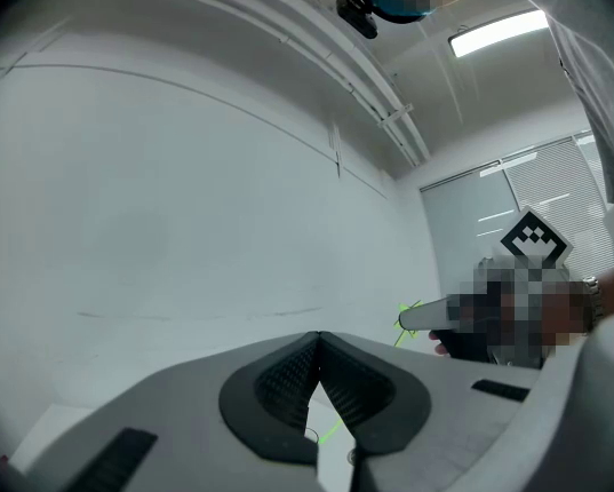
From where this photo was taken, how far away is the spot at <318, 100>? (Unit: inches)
54.1 in, roughly.

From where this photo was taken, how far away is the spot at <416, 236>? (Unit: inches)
70.2 in, roughly.

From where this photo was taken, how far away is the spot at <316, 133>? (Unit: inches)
46.8 in, roughly.

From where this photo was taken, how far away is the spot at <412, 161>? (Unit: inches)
71.5 in, roughly.

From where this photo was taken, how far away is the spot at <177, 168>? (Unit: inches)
21.5 in, roughly.

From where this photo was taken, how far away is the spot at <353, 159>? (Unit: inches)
57.4 in, roughly.

